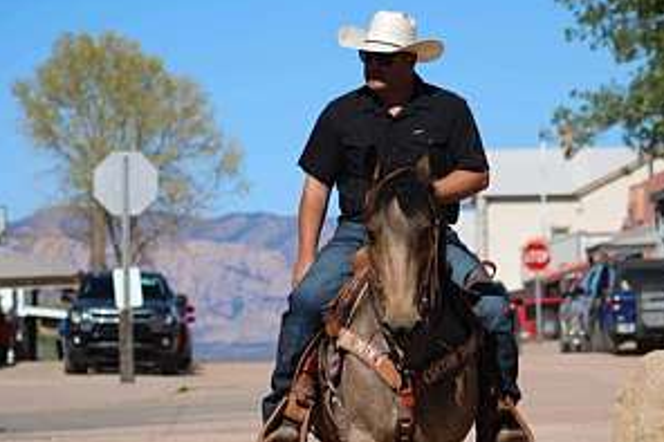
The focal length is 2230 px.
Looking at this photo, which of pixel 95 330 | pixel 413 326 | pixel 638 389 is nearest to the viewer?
pixel 413 326

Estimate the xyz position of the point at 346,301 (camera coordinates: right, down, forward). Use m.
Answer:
(0.06, 0.33, 9.17)

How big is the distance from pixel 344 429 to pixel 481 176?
1324mm

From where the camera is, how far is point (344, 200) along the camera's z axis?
32.3 feet

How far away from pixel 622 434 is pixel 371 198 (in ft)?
17.1

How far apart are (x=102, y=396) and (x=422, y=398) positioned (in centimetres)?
2704

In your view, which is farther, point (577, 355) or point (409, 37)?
point (577, 355)

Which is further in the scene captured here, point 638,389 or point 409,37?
point 638,389

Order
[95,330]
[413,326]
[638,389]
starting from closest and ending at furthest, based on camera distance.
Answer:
[413,326] < [638,389] < [95,330]

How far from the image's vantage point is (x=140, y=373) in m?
50.0

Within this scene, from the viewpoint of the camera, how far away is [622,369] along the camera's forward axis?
40.1 meters

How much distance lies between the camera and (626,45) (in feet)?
173

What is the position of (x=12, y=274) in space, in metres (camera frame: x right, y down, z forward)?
(-11.03, 1.86, 76.97)

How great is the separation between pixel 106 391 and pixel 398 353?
2892 centimetres

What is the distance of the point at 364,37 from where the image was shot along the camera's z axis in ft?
32.1

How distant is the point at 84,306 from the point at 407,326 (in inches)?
1578

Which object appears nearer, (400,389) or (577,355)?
(400,389)

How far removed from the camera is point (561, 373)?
39.5 meters

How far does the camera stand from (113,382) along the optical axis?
41.8 m

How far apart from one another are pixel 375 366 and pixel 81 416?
842 inches

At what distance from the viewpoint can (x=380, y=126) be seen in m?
9.68

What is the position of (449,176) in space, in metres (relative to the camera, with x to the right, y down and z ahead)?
(0.50, -0.19, 9.48)

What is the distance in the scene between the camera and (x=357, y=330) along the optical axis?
355 inches
